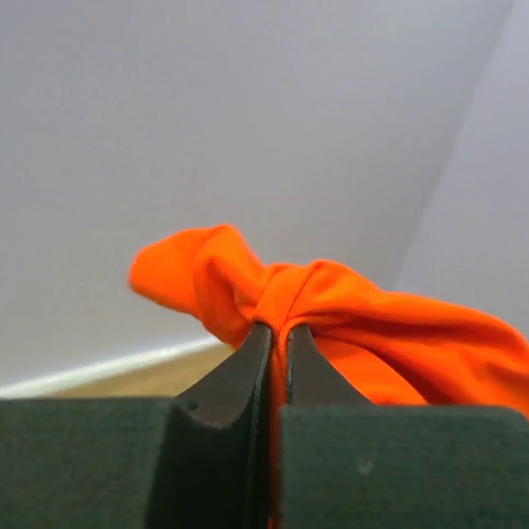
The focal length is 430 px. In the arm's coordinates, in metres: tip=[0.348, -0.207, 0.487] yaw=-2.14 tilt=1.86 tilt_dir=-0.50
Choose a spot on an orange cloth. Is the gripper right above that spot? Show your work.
Orange cloth: pixel (405, 347)
Spot straight below the gripper: (283, 324)
Gap right in the picture: about 0.042 m
Gap up in the picture: about -0.005 m
Picture right, in the arm's axes = (cos(yaw), sin(yaw)) = (cos(-2.14), sin(-2.14)) = (-0.539, -0.842)
Picture up, in the arm's axes = (-sin(yaw), cos(yaw)) = (0.842, -0.539)
Move = gap right * picture right + gap up * picture up = 0.042 * (-0.539, -0.842) + (-0.005) * (0.842, -0.539) = (-0.027, -0.033) m
New position = tip + move = (0.348, -0.207) + (-0.027, -0.033) = (0.321, -0.240) m
Length of the move = sqrt((-0.027)^2 + (-0.033)^2) = 0.043 m
Lined up (within 0.02 m)? 0.043 >= 0.02, so no
